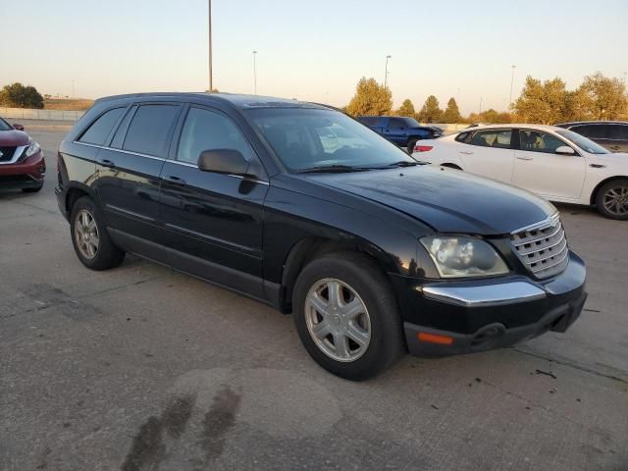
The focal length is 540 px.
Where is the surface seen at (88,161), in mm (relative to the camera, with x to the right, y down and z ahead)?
(-2093, -689, 5059)

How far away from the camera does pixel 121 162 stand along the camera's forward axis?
4.66m

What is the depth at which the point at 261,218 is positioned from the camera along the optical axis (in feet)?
11.5

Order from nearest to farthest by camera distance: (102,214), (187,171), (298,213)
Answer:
1. (298,213)
2. (187,171)
3. (102,214)

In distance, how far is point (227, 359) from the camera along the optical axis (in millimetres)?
3494

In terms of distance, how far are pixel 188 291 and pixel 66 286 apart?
3.67 feet

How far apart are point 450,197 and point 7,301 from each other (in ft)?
11.8

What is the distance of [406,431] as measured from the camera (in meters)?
2.76

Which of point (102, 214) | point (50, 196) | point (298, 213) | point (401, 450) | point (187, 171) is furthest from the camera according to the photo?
point (50, 196)

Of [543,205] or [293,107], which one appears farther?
[293,107]

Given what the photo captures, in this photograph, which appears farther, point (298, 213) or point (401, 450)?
point (298, 213)

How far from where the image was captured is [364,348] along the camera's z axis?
121 inches

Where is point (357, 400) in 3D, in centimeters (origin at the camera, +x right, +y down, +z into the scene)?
(24, 92, 303)

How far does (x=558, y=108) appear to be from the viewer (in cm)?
3791

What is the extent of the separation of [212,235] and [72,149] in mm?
2418

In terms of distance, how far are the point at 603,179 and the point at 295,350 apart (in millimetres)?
7089

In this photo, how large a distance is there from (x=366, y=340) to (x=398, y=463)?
2.38ft

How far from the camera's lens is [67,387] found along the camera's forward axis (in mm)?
3102

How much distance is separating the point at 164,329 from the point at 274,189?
1371 millimetres

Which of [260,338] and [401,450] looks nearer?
[401,450]

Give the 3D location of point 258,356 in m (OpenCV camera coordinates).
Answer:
(-0.36, 0.79, 3.55)

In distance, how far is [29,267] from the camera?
5379 mm

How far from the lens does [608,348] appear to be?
375 cm
